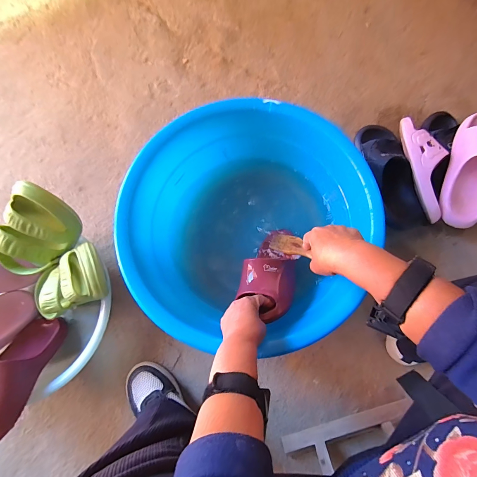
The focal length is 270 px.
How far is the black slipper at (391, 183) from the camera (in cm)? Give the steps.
Opposite edges: (369, 124), (411, 228)
Real size across the line of sight ≈ 26.3 cm
Size in the image = sqrt((411 - 369)^2 + (228 - 124)^2) = 112 px
Distance from the camera = focal length * real size / size in the image = 270 * 26.3 / 112 = 63.4 cm
